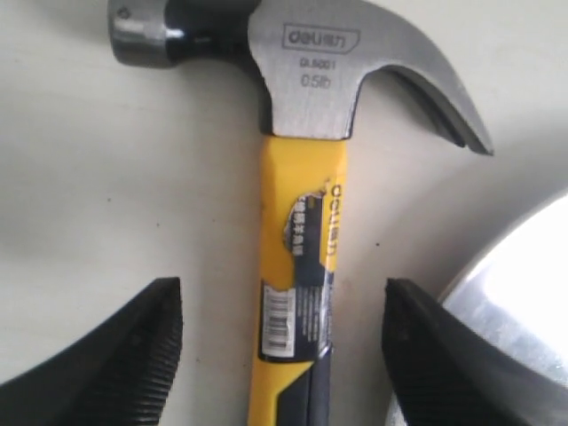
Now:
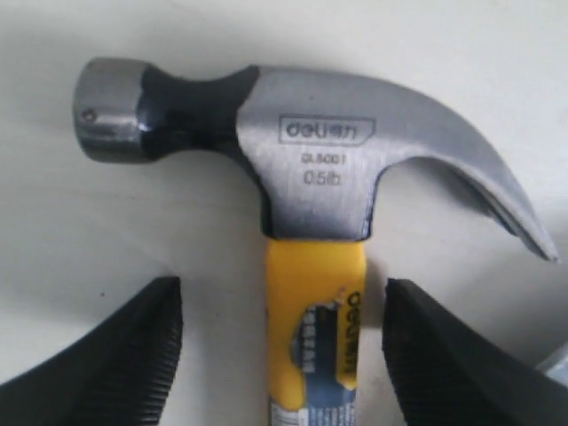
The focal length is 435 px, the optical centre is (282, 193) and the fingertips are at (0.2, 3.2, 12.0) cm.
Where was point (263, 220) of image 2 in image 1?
[261, 122]
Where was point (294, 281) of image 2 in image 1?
[288, 173]
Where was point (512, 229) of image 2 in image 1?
[459, 134]
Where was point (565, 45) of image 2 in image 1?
out of view
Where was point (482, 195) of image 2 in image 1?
[435, 104]
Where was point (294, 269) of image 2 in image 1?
[288, 163]
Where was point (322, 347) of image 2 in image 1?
[309, 232]
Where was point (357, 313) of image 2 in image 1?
[337, 204]
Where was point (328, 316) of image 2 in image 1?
[316, 204]
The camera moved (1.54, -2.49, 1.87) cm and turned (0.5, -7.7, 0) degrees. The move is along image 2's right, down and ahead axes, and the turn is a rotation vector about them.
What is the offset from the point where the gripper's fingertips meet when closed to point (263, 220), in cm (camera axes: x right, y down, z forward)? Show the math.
In image 1: (261, 122)
Lens distortion: small
Corrected for the turn = (261, 122) rotated by (-0.5, 7.7, 0) degrees = (320, 126)
Disparity in y = 126 - 220 = -94 px
Pixels from centre = 126 - 193 = -67 px
Depth = (focal length × move down - pixels from centre × move ahead) / disparity = (435 × (-2.49) - (-67) × 1.87) / (-94) = (-1083.15 - (-125.29)) / (-94) = -957.86 / (-94) = 10.2 cm
Right of the camera = (x - centre x) × depth / focal length = (263 - 282) × 10.2 / 435 = -0.4 cm
Down from the camera = (y - centre y) × depth / focal length = (220 - 193) × 10.2 / 435 = 0.6 cm
Offset = (right, down, depth) - fingertips = (-0.4, 0.6, 10.2) - (0.2, 3.2, 12.0) = (-0.6, -2.6, -1.8) cm
Would closing now pinch that exact spot? no
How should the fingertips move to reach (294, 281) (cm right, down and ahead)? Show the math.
In image 1: (288, 173)
Lens distortion: small
Corrected for the turn = (288, 173) rotated by (-0.5, 7.7, 0) degrees = (347, 177)
Disparity in y = 177 - 281 = -104 px
Pixels from centre = 177 - 193 = -16 px
Depth = (focal length × move down - pixels from centre × move ahead) / disparity = (435 × (-2.49) - (-16) × 1.87) / (-104) = (-1083.15 - (-29.92)) / (-104) = -1053.23 / (-104) = 10.1 cm
Right of the camera = (x - centre x) × depth / focal length = (294 - 282) × 10.1 / 435 = 0.3 cm
Down from the camera = (y - centre y) × depth / focal length = (281 - 193) × 10.1 / 435 = 2.0 cm
Offset = (right, down, depth) - fingertips = (0.3, 2.0, 10.1) - (0.2, 3.2, 12.0) = (0.1, -1.2, -1.9) cm
Would closing now pinch that exact spot? maybe
